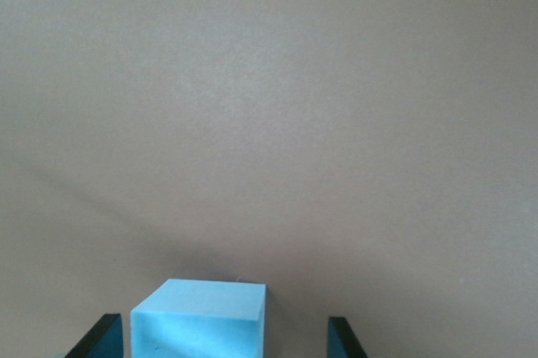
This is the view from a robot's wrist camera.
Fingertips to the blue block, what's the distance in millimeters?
15 mm
